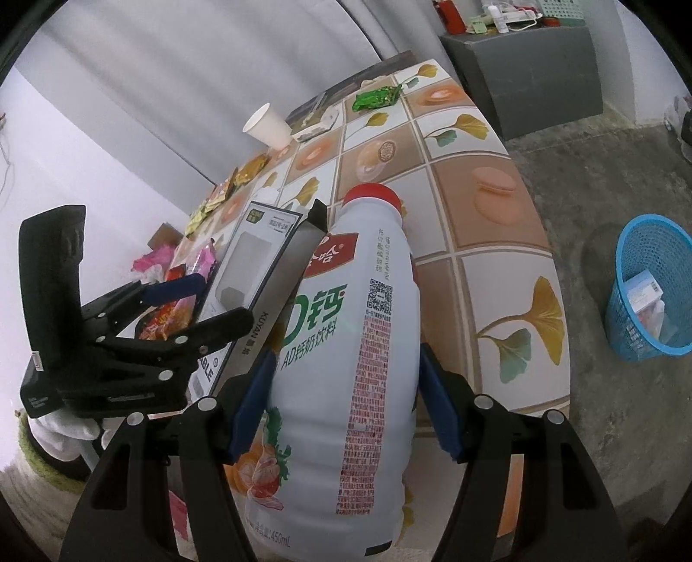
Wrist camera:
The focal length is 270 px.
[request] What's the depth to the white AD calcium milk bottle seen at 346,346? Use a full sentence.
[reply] The range from the camera to the white AD calcium milk bottle seen at 346,346 is 0.093 meters.
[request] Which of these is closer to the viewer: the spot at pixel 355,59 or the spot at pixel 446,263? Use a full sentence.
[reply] Checking the spot at pixel 355,59 against the spot at pixel 446,263, the one with less depth is the spot at pixel 446,263.
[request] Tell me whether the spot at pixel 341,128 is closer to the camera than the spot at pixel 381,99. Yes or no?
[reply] no
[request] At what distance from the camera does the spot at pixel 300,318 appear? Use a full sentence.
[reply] The distance from the camera to the spot at pixel 300,318 is 0.108 meters.
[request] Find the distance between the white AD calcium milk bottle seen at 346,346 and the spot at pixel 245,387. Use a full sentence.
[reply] The white AD calcium milk bottle seen at 346,346 and the spot at pixel 245,387 are 0.040 meters apart.
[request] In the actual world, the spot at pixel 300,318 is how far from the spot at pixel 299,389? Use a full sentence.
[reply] The distance of the spot at pixel 300,318 from the spot at pixel 299,389 is about 0.030 meters.
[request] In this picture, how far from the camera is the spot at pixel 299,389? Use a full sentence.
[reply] The estimated depth of the spot at pixel 299,389 from the camera is 0.088 meters.
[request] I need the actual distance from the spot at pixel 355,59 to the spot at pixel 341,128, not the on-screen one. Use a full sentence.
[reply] In the real scene, the spot at pixel 355,59 and the spot at pixel 341,128 are separated by 0.747 meters, point to point.
